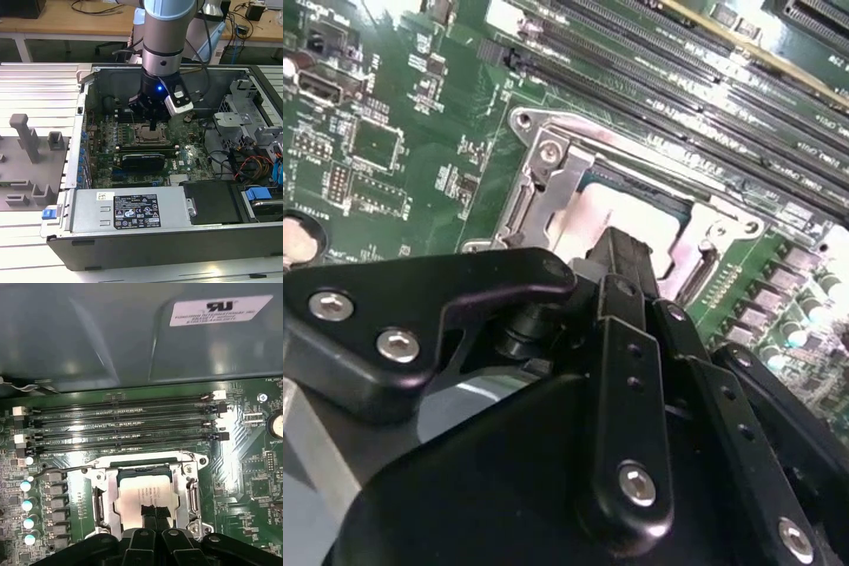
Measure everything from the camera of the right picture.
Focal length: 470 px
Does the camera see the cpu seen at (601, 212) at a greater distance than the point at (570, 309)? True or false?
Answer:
true
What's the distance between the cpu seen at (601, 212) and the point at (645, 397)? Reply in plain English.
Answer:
Roughly 10.2 centimeters.
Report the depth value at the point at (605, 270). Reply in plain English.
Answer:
Approximately 13.3 centimeters.
